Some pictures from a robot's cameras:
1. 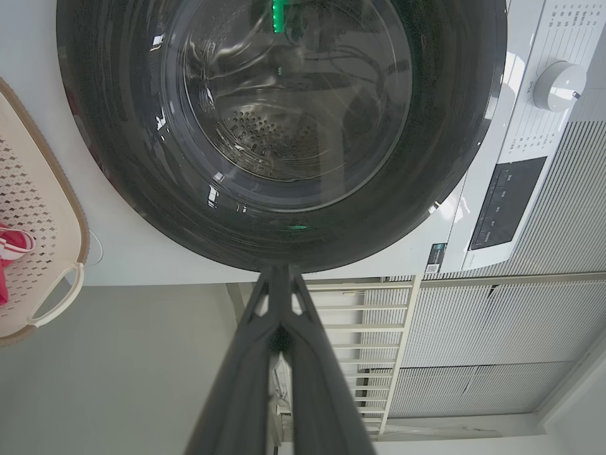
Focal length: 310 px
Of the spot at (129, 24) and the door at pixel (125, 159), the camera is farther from the door at pixel (125, 159).
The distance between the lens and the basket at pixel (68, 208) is 45.2 cm.
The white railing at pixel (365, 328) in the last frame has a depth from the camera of 205.0 cm.
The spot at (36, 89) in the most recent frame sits 37.1 cm from the camera.
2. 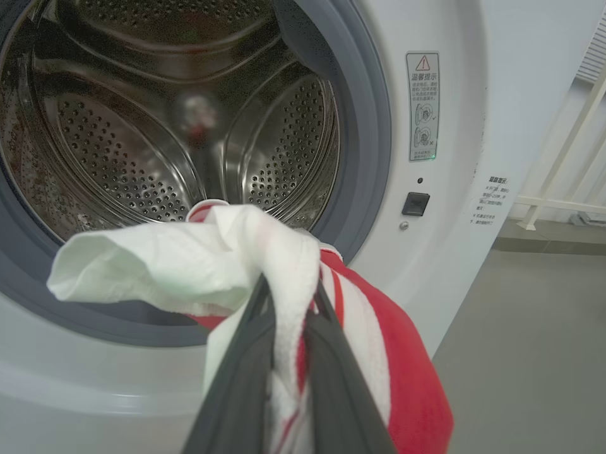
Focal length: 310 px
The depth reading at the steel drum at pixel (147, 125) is 54.1 cm.
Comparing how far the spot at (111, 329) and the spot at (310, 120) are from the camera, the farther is the spot at (310, 120).
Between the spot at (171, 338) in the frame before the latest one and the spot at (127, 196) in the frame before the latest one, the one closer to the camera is the spot at (127, 196) in the frame before the latest one.
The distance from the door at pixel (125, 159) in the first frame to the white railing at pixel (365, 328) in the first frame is 194.6 cm.
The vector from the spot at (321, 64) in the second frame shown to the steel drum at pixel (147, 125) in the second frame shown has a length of 42.2 cm.
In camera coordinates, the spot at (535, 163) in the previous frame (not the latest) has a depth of 45.0 cm.
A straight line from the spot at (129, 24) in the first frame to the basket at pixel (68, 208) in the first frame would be 28.9 cm long.
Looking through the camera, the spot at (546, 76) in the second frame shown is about 24.2 cm away.
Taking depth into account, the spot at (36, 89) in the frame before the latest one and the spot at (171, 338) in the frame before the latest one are 86.6 cm apart.
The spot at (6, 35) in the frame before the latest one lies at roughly 33.8 cm from the camera.
